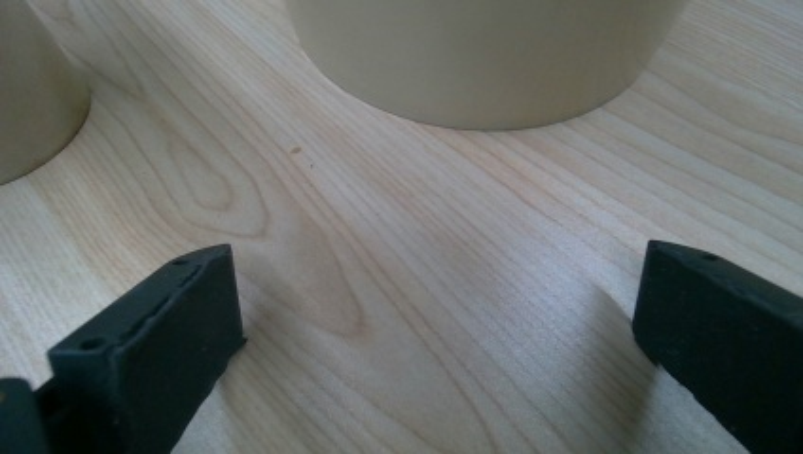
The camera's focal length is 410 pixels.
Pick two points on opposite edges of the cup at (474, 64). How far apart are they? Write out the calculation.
Actual size ≈ 10.1 cm
Endpoints: (317, 64), (644, 64)
Apparent size = 644 - 317 = 327 px
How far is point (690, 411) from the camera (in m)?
0.088
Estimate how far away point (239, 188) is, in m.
0.114
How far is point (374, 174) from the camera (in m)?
0.116
